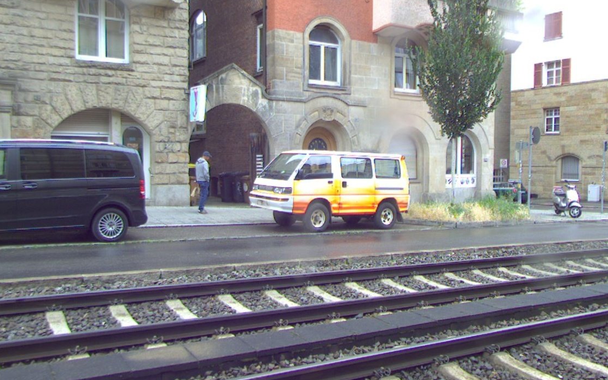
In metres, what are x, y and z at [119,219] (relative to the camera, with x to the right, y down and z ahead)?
(-3.67, 0.55, 10.61)

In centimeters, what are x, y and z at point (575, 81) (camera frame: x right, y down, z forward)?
(1844, -709, 3699)

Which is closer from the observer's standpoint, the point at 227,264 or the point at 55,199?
the point at 227,264

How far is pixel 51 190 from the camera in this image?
9835 millimetres

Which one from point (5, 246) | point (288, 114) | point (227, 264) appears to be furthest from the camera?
point (288, 114)

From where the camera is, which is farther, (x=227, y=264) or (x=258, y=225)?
(x=258, y=225)

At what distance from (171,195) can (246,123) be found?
14.9 feet

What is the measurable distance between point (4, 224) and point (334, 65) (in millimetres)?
12689

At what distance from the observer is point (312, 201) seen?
13119mm

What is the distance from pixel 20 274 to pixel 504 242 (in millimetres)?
9223

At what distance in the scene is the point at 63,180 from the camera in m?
9.99

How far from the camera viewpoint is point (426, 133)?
21.4 meters

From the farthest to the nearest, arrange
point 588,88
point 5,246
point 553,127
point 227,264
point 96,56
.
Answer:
point 553,127, point 588,88, point 96,56, point 5,246, point 227,264

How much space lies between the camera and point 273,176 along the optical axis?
42.6 feet

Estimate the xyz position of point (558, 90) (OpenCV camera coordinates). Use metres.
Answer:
(17.80, -6.73, 38.07)

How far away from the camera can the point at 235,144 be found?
66.0ft

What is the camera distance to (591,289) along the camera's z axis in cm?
706

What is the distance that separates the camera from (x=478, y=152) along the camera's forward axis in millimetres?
23185

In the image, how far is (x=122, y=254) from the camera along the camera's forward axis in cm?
879

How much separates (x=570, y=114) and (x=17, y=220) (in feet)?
121

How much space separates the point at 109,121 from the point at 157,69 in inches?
79.6

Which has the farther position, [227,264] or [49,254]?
[49,254]

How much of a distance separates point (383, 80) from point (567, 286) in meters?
14.1
